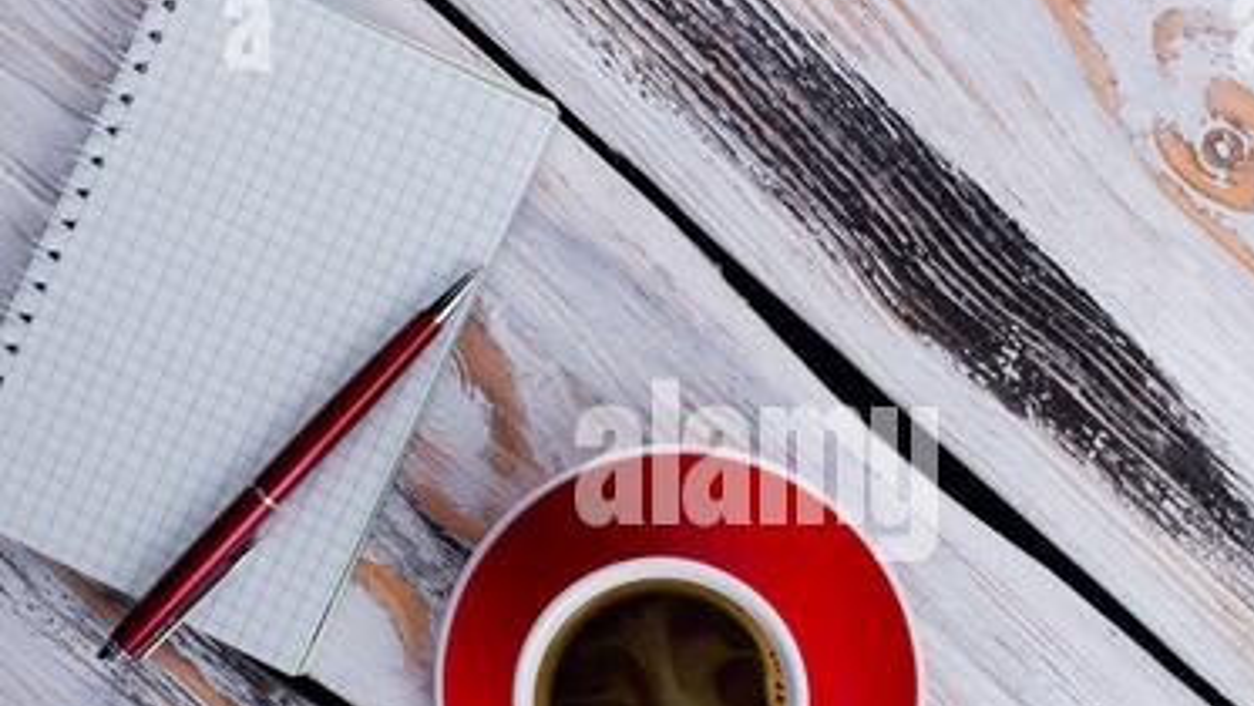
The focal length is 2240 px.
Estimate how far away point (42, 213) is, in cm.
59.5
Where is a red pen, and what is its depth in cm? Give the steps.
Pixel: (280, 485)
Edge pixels: (115, 657), (479, 273)
Span in the image = √((479 - 115)² + (657 - 273)²) = 529 px
Actual span ≈ 13.7 cm
Distance = focal length · actual span / span in the image = 2240 · 13.7 / 529 = 58.0 cm
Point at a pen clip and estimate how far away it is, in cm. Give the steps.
Pixel: (200, 596)
Edge pixels: (142, 657), (257, 536)
Span in the image = √((257 - 142)² + (657 - 536)²) = 167 px
Actual span ≈ 4.3 cm
Distance = focal length · actual span / span in the image = 2240 · 4.3 / 167 = 57.7 cm
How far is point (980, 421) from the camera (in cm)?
60.0
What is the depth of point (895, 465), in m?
0.599
